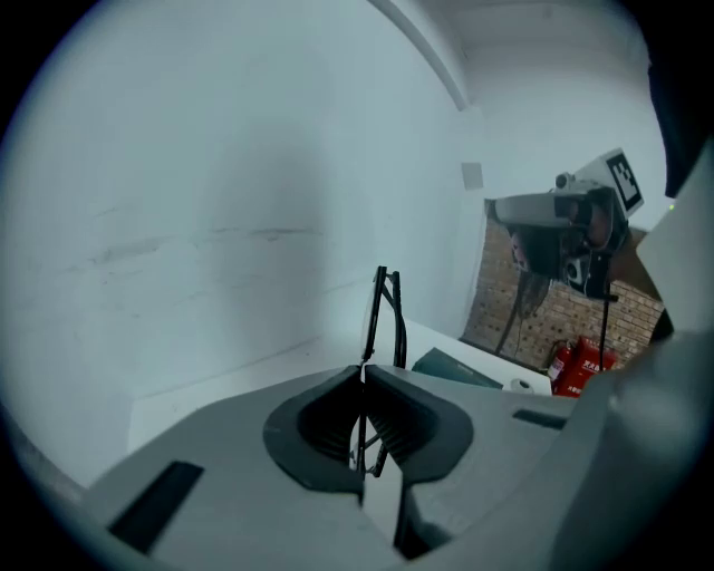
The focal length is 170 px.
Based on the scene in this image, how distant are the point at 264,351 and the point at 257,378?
0.226 ft

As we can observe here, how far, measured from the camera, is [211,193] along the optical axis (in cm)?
21.8

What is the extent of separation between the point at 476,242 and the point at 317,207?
133.6 cm

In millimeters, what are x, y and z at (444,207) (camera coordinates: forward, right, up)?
(889, 510, 444)

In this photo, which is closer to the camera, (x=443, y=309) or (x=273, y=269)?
(x=273, y=269)

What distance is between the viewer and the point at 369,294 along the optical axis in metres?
0.593

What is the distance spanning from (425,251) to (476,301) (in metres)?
0.945

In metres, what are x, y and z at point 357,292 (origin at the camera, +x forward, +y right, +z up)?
(0.549, -0.003, -0.033)

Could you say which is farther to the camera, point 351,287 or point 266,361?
point 351,287

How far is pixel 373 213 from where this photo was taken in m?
0.505

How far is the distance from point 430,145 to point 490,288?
48.47 inches

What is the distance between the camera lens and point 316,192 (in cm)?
35.9

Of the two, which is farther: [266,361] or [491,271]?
[491,271]

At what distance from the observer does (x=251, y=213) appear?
28.0 cm

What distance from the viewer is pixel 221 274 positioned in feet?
0.883

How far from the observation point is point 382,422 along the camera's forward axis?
0.087 metres

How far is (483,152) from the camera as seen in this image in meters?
0.937

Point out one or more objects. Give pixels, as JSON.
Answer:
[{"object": "glasses", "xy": [377, 306]}]
